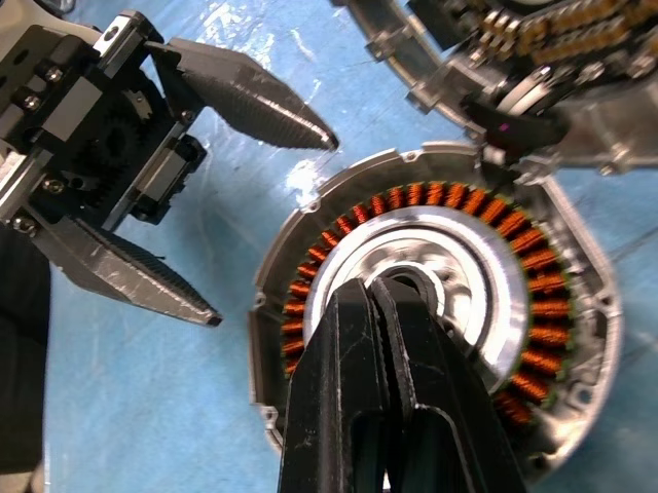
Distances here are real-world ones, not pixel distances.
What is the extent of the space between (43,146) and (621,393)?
0.16 metres

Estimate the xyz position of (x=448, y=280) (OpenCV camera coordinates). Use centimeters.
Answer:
(2.9, 0.8, 9.5)

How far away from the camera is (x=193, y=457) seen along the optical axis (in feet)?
0.47

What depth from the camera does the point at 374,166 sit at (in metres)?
0.12

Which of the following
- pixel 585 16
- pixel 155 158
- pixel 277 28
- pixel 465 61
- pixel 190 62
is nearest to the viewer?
pixel 585 16

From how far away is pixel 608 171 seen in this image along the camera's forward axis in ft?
0.25

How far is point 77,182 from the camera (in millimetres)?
130

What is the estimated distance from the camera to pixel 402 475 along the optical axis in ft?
0.19

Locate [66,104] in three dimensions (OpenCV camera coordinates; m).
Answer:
(-0.076, -0.043, 0.119)

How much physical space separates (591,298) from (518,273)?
0.046ft

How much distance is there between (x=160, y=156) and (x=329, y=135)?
0.08 m

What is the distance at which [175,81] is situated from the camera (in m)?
0.13

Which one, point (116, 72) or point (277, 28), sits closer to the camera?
point (116, 72)

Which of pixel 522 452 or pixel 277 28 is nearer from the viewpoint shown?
pixel 522 452

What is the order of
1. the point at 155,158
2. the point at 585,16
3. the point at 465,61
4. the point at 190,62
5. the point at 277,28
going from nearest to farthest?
the point at 585,16 < the point at 465,61 < the point at 190,62 < the point at 155,158 < the point at 277,28

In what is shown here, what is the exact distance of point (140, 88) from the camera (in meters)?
0.13

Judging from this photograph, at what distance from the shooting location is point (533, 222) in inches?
3.49

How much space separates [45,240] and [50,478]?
0.14 metres

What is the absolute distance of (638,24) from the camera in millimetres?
60

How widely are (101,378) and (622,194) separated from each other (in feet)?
0.71

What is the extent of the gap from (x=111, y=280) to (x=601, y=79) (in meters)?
0.11

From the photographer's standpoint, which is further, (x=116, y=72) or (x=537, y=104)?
(x=116, y=72)

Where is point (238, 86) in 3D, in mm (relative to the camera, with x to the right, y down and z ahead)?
(-23, -43, 108)
